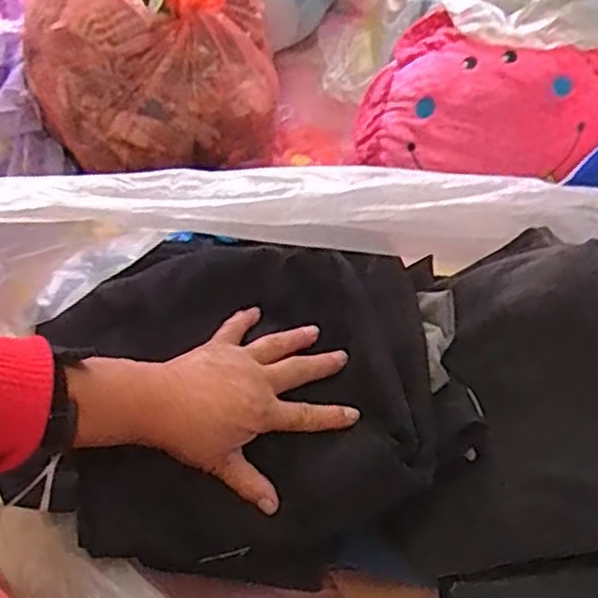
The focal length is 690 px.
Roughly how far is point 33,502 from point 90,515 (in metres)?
0.04

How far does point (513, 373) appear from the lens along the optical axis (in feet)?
1.69

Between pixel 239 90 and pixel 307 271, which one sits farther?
pixel 239 90

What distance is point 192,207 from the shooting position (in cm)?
42.5

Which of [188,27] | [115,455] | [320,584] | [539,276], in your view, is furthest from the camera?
[188,27]

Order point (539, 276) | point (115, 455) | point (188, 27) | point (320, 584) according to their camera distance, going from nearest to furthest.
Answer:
point (115, 455) < point (539, 276) < point (320, 584) < point (188, 27)

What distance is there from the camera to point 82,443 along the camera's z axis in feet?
1.37

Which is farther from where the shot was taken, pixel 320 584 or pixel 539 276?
pixel 320 584

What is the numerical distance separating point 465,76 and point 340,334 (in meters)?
0.43

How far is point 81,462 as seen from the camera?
438 millimetres

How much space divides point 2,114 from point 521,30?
0.60 meters

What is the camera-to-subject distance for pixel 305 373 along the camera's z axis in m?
0.52

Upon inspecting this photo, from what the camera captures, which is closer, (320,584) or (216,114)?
(320,584)

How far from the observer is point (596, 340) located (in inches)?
19.25

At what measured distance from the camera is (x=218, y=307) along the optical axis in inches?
21.61

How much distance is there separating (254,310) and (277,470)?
13.4 cm

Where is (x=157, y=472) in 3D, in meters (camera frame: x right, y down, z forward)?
(-0.099, 0.122, 0.468)

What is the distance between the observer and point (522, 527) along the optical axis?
1.649 ft

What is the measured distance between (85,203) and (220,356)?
152 millimetres

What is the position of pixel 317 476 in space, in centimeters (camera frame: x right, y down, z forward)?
(1.3, 12.9, 48.4)

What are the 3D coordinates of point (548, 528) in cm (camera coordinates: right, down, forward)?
(18.2, 16.9, 49.6)

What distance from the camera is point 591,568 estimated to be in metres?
0.52

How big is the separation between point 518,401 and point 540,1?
547 mm
